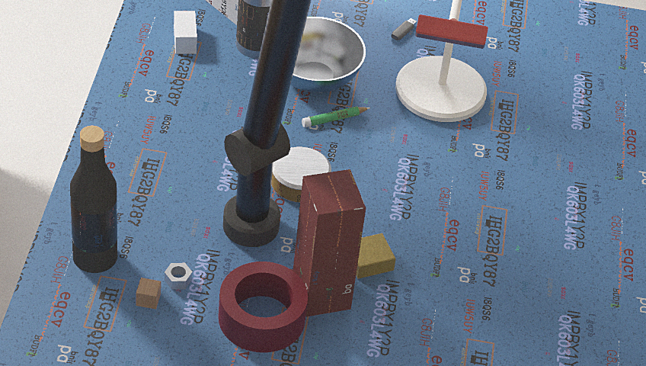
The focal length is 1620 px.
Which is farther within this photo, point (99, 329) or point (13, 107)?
point (13, 107)

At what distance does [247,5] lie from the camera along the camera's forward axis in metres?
2.425

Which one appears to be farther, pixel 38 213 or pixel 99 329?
pixel 38 213

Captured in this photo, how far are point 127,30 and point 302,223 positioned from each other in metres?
0.583

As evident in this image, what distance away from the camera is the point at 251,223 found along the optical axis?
2.206 metres

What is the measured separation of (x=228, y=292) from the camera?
2100 millimetres

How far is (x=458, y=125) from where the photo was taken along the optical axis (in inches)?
95.51

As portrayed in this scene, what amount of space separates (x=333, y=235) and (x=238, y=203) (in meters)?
0.205

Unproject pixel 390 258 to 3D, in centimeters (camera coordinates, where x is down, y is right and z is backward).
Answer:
(10.2, 9.1, -219.4)

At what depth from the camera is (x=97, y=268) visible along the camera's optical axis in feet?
7.085

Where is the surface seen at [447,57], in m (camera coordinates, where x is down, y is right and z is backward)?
(-0.188, 0.187, -2.432)

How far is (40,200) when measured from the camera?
3.110m

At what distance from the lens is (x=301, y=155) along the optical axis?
90.69 inches

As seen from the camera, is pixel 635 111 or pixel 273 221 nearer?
pixel 273 221

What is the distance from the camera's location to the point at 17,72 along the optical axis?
3.353 m

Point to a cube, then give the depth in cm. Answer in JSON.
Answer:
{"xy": [148, 293], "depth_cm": 211.5}

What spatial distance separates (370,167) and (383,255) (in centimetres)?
19.6

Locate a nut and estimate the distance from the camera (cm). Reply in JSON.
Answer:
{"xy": [178, 280], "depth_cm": 214.7}

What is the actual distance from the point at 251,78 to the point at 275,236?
328 mm
